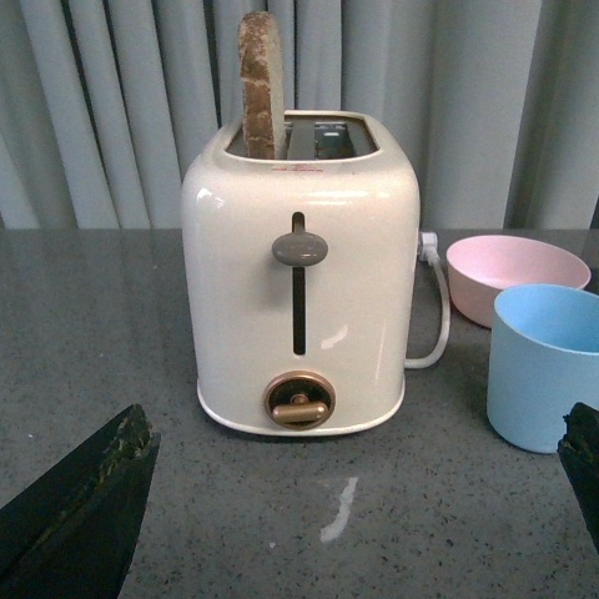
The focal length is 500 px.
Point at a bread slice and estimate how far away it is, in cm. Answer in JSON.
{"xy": [258, 31], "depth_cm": 27.8}
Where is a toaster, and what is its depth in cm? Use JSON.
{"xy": [300, 243], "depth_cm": 21.0}
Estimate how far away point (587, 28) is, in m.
0.507
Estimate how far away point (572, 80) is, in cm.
53.8
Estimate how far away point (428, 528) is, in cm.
25.2
